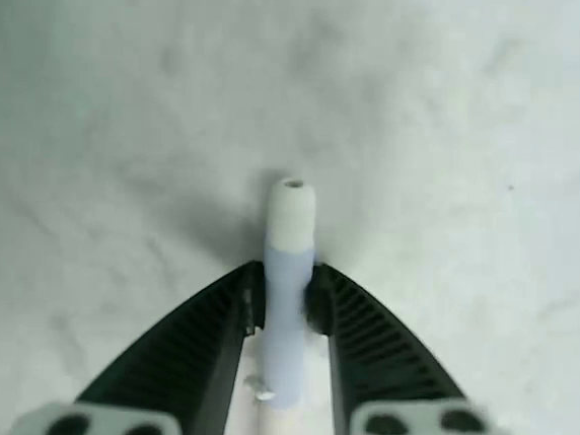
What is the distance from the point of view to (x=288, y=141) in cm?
10.8

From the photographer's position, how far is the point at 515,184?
0.11 meters

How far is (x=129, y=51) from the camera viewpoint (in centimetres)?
10.2

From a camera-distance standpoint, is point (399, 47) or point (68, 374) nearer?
point (399, 47)

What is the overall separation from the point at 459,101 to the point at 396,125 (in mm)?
14

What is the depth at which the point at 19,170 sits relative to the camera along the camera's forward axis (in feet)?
0.39

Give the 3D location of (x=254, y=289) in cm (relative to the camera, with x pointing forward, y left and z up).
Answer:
(11.8, 0.9, -1.9)

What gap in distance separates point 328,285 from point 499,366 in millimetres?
62

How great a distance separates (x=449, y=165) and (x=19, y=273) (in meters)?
0.12

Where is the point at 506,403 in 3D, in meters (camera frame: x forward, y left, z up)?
(0.142, -0.067, -0.058)

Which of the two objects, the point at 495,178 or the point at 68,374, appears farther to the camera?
the point at 68,374

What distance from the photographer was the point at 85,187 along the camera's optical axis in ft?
0.39

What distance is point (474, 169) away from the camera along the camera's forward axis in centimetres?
10.9

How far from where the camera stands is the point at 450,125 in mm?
104

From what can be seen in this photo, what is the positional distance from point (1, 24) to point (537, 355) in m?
0.16

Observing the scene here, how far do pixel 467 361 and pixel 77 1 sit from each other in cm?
13.7

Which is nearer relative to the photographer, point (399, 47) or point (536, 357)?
point (399, 47)

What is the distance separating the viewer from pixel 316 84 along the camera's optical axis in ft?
0.33

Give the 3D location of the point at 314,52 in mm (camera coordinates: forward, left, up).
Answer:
(98, -5, 36)

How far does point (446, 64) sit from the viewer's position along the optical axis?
9.7 centimetres

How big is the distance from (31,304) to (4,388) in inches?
1.74
